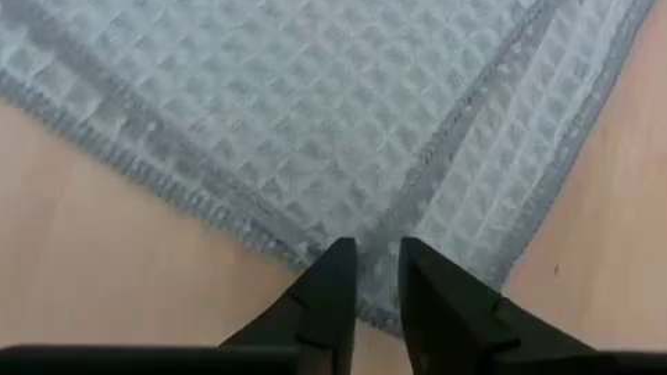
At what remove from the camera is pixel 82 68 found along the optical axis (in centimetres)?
11.1

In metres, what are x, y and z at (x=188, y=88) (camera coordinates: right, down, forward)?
(-0.037, -0.025, 0.114)

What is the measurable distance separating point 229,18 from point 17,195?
0.07 m

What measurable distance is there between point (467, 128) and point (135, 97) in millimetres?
87

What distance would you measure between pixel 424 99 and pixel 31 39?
0.333 ft

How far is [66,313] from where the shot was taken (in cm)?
10.8

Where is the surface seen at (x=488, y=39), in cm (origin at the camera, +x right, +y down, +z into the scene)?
(4.4, -4.2, 12.6)

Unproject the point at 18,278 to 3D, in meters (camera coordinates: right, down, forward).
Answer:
(-0.075, 0.022, 0.107)

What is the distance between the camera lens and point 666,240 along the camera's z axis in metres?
0.13

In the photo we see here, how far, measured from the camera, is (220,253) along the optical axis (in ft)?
0.37

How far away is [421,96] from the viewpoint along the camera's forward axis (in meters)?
0.12

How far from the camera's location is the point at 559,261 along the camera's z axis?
0.413ft

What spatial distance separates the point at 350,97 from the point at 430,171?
2.9 cm

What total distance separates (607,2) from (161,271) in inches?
5.85

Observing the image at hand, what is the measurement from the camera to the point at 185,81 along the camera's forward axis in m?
0.11

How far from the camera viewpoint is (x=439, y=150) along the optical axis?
0.401ft

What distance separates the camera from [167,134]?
0.11m

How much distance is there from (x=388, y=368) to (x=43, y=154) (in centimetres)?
10.2
